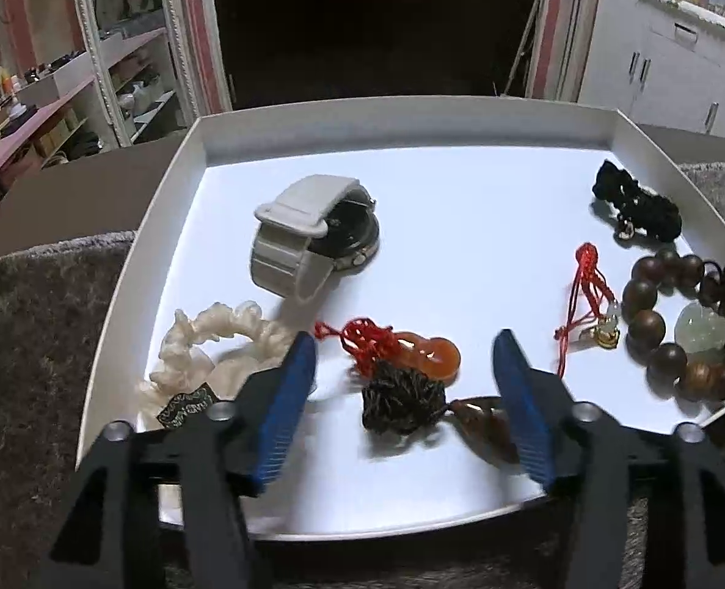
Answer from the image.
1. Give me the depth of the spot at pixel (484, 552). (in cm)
I'd estimate 10.5 cm.
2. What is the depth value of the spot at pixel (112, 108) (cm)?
It's roughly 112.6 cm from the lens.
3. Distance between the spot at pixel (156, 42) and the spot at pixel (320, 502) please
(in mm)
Around 2254 mm, point to point.
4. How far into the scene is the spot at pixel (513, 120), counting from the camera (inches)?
Roughly 9.5 in from the viewpoint.
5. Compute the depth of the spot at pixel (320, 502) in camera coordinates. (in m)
Somewhere near 0.119 m.
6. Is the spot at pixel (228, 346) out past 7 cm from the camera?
yes
